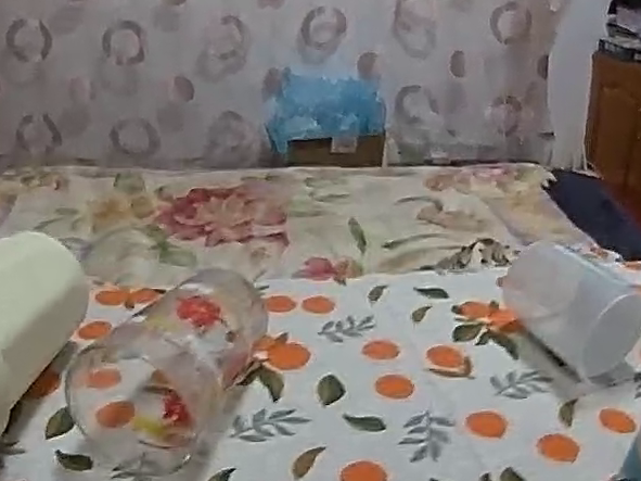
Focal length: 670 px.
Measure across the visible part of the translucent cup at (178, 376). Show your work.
Physical size ≈ 6.0 cm
Edges: (136, 315), (214, 428)
Size in pixels = √((214 − 136)² + (428 − 315)²) = 137 px
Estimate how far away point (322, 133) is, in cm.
203.4
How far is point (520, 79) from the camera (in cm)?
214.0
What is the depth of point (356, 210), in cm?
132.5
